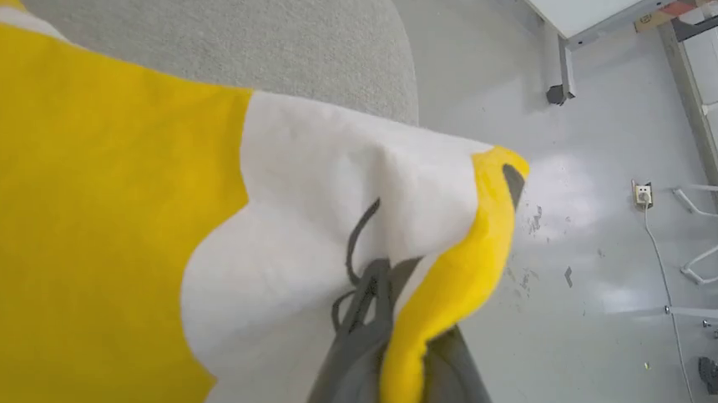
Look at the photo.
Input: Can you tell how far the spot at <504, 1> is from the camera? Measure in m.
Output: 1.24 meters
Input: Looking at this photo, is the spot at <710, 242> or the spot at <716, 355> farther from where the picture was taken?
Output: The spot at <710, 242>
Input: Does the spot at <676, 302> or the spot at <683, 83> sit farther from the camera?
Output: The spot at <683, 83>
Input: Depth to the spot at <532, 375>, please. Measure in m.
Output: 0.90 meters
